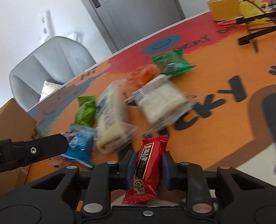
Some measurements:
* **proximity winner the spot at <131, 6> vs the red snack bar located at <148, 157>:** the red snack bar located at <148, 157>
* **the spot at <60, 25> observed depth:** 65.0 in
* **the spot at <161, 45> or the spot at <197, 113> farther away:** the spot at <161, 45>
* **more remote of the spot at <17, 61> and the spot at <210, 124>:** the spot at <17, 61>
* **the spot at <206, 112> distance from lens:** 7.7 in
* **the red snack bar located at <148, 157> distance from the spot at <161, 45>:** 13.3 in
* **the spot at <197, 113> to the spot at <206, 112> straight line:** 0.4 in
